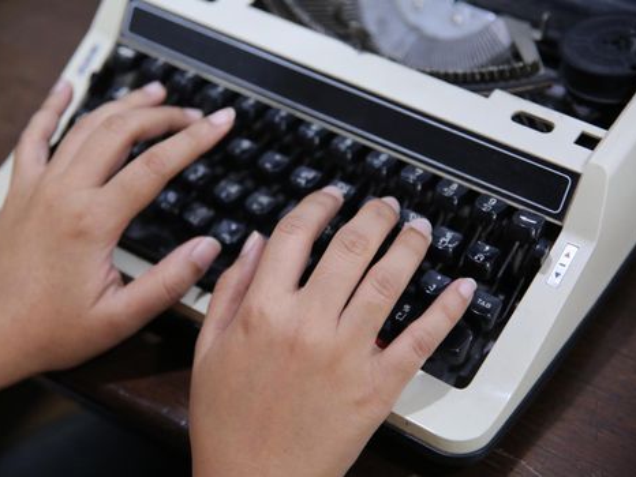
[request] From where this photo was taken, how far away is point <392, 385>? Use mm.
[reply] 606 millimetres
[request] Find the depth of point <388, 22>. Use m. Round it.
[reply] 0.76 metres
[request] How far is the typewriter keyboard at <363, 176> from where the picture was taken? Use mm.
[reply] 695 millimetres
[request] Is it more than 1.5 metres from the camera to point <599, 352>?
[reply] no
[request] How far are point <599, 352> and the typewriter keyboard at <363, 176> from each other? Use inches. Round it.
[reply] 6 inches
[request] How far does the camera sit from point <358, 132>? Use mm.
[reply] 696 millimetres
